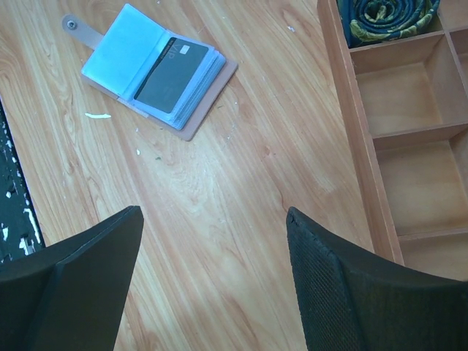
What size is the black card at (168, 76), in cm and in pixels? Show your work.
Real span ≈ 8.4 cm
Opposite edges: (151, 106), (189, 42)
Apparent span = √((189 − 151)² + (106 − 42)²) = 74 px
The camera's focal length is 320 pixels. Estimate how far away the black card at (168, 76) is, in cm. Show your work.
Depth = focal length × real span / apparent span = 320 × 8.4 / 74 = 36.3 cm
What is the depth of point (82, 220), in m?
0.341
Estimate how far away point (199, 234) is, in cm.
31.5
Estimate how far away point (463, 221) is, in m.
0.274
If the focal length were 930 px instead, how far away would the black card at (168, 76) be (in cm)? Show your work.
Depth = focal length × real span / apparent span = 930 × 8.4 / 74 = 105.6 cm
